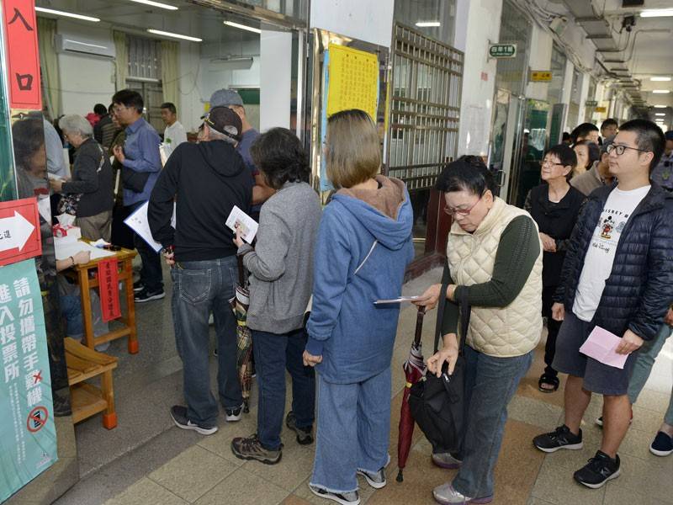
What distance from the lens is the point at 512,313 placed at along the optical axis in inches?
72.7

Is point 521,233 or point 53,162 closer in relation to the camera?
point 521,233

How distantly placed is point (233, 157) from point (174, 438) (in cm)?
140

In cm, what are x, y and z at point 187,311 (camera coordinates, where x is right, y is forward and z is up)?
(-70, 239, -28)

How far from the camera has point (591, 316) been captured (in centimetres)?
224

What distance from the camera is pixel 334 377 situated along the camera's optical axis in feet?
6.32

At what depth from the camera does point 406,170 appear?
193 inches

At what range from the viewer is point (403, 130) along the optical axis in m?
4.71

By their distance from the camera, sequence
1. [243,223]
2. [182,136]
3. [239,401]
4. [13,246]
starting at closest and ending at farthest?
[13,246] → [243,223] → [239,401] → [182,136]

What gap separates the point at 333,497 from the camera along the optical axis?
2.11m

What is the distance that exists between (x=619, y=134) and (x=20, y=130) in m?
2.28

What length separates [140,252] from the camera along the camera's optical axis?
14.3 feet

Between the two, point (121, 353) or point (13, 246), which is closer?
point (13, 246)

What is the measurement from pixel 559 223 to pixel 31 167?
2.71 meters

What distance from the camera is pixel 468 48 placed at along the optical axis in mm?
5629

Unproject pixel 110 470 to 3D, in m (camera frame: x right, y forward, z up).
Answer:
(-1.00, 2.25, -0.96)

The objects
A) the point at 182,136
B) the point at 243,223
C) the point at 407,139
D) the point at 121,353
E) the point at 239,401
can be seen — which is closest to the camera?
the point at 243,223

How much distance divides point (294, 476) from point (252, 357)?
0.75m

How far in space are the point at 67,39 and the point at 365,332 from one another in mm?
10203

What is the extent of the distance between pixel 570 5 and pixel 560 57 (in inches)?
127

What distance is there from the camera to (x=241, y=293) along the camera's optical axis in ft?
7.59

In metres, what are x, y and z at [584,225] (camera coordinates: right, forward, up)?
(1.13, 2.32, 0.12)

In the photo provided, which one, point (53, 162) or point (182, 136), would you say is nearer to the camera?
point (53, 162)
